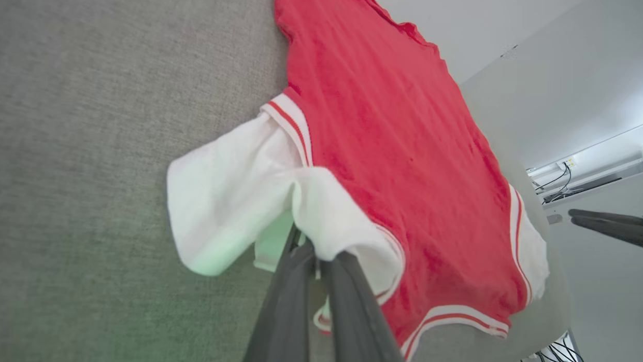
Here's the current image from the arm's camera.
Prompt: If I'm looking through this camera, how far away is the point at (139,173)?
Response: 10.8 centimetres or so.

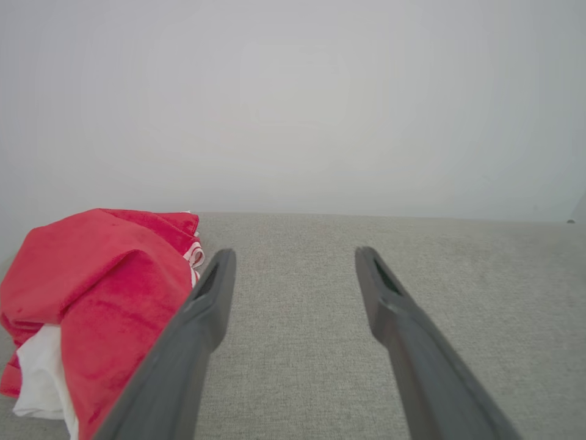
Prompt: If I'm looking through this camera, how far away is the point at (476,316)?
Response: 27.7 centimetres or so.

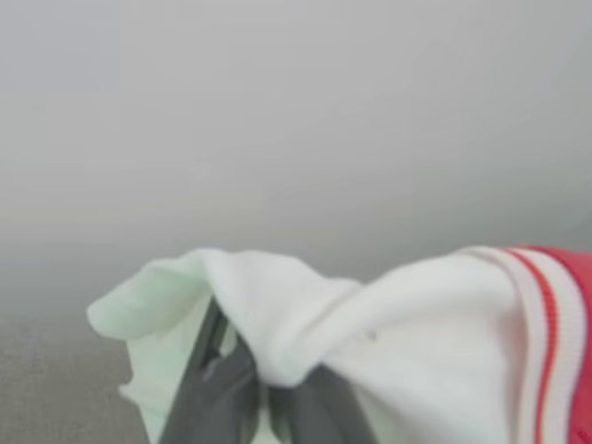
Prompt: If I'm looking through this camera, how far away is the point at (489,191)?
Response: 56.0 centimetres or so.

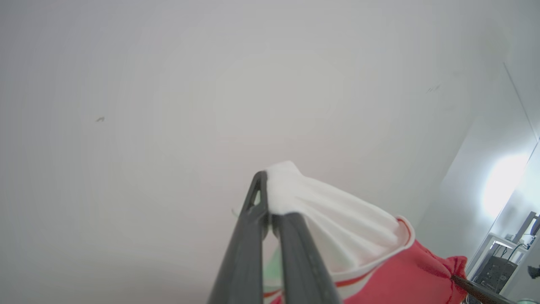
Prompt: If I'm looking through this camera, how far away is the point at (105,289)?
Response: 31.6 centimetres or so.

